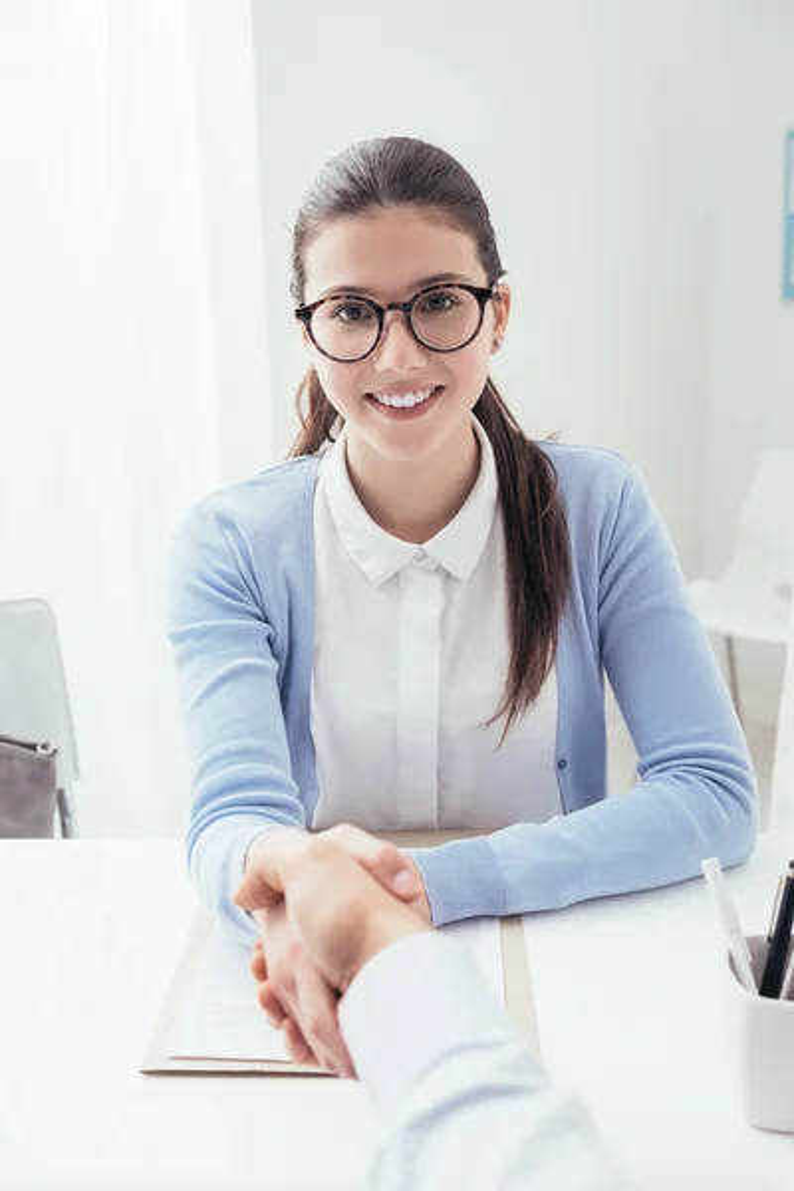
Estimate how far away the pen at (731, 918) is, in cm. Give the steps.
Edges: (708, 859), (753, 995)
Real size across the view ≈ 9.1 cm
Size in pixels = √((753 − 708)² + (995 − 859)²) = 143 px
Focal length ≈ 1260 px
Distance from the camera = focal length × real size ÷ size in pixels = 1260 × 9.1 ÷ 143 = 80.2 cm
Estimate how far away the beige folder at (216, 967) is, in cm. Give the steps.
Edges: (140, 1069), (536, 1019)
Real size across the view ≈ 28.1 cm
Size in pixels = √((536 − 140)² + (1069 − 1019)²) = 399 px
Distance from the camera = focal length × real size ÷ size in pixels = 1260 × 28.1 ÷ 399 = 88.7 cm
